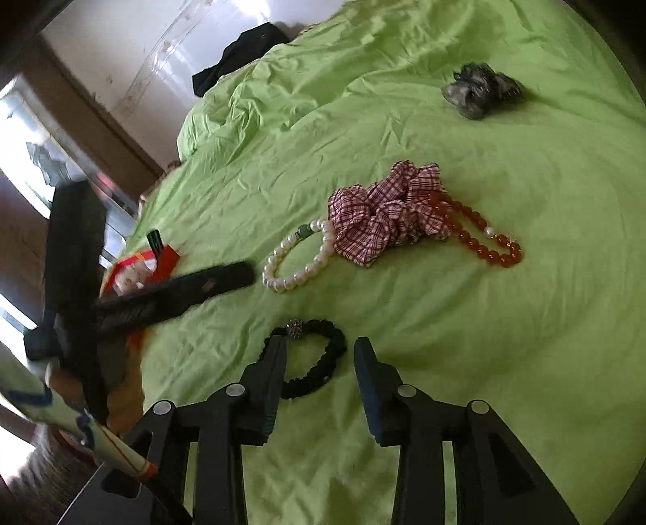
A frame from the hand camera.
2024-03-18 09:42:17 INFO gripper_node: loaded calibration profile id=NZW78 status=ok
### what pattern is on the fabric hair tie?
plaid / checkered

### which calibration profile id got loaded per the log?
The log shows calibration profile NZW78 was loaded.

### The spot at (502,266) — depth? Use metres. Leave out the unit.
0.116

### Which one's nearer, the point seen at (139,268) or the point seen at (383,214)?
point seen at (383,214)

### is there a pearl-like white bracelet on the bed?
yes, there is

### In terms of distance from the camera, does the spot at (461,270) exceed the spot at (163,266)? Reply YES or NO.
NO.

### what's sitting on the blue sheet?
The sheet is actually green, and it has bracelets, a hair tie and a crumpled dark item on it.

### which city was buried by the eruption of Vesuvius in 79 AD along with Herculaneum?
Pompeii was buried in that eruption.

